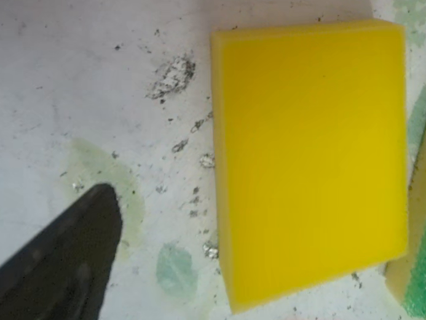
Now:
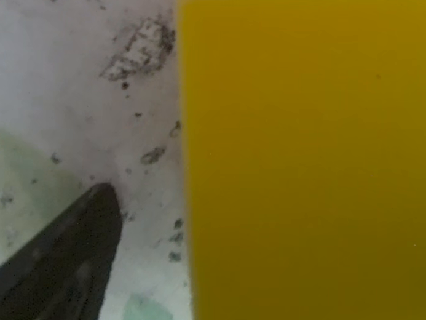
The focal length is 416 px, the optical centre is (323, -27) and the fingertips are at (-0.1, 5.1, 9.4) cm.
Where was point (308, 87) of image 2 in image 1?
[289, 85]
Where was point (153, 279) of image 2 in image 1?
[178, 231]
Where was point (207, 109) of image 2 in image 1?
[233, 107]
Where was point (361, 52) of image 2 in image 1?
[315, 64]
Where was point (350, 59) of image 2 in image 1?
[310, 69]
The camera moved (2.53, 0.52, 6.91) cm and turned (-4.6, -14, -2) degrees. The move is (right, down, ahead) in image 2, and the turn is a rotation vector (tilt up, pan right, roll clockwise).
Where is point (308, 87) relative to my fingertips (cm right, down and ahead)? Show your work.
Match in image 1: (289, 85)
Lens distortion: small
Corrected for the turn = (289, 85) rotated by (4.6, 14, 2) degrees = (388, 51)
Disparity in x = 388 - 308 = 80 px
Pixels from centre = 388 - 323 = 65 px
Depth = (focal length * move right - pixels from centre * move ahead) / disparity = (416 * 2.53 - 65 * 6.91) / 80 = (1052.48 - 449.15) / 80 = 603.33 / 80 = 7.5 cm
Right of the camera: about -0.3 cm
Down from the camera: about 1.9 cm
Offset = (right, down, depth) - fingertips = (-0.3, 1.9, 7.5) - (-0.1, 5.1, 9.4) = (-0.2, -3.2, -1.9) cm
Is that point where the fingertips would close? no
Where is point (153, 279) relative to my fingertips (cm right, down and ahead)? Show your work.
Match in image 1: (178, 231)
Lens distortion: small
Corrected for the turn = (178, 231) rotated by (4.6, 14, 2) degrees = (281, 172)
Disparity in x = 281 - 153 = 128 px
Pixels from centre = 281 - 323 = -42 px
Depth = (focal length * move right - pixels from centre * move ahead) / disparity = (416 * 2.53 - (-42) * 6.91) / 128 = (1052.48 - (-290.22)) / 128 = 1342.7 / 128 = 10.5 cm
Right of the camera: about -4.3 cm
Down from the camera: about 7.2 cm
Offset = (right, down, depth) - fingertips = (-4.3, 7.2, 10.5) - (-0.1, 5.1, 9.4) = (-4.2, 2.1, 1.1) cm
Is that point where the fingertips would close? no
